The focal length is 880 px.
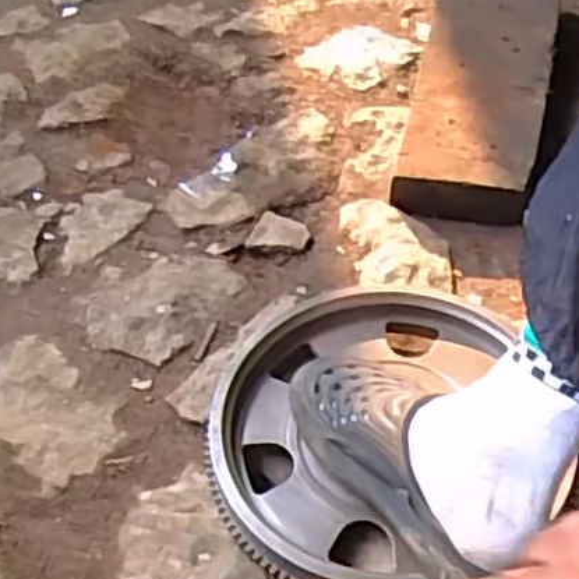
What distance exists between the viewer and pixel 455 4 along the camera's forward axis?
3.694ft

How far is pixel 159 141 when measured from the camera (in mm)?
1158

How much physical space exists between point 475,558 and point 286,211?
0.538m

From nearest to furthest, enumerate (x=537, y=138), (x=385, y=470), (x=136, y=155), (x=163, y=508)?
(x=385, y=470) → (x=163, y=508) → (x=537, y=138) → (x=136, y=155)

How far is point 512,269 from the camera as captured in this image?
0.959 m

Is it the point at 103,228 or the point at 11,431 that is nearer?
the point at 11,431

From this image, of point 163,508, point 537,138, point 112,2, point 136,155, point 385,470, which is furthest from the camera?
point 112,2

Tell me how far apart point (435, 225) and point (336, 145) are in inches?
7.23

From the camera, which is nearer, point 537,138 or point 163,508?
point 163,508

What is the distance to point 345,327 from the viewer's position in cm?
86.8

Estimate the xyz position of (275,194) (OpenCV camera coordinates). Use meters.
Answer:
(-0.017, -0.115, 1.068)

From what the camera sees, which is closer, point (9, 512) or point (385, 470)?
point (385, 470)

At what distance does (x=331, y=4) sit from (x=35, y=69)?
1.499 feet

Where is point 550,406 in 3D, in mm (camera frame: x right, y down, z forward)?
(176, 79, 593)

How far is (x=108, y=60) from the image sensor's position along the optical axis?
1281 millimetres

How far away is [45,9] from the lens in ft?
4.551

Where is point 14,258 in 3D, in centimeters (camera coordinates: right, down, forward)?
(-31.4, -3.5, 100.4)

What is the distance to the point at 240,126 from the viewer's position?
1169 mm

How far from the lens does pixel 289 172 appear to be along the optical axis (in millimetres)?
1090

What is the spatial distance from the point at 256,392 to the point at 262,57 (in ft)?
2.041

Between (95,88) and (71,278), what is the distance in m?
0.376

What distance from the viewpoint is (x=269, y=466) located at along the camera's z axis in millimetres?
796

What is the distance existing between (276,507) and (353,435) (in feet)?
0.318
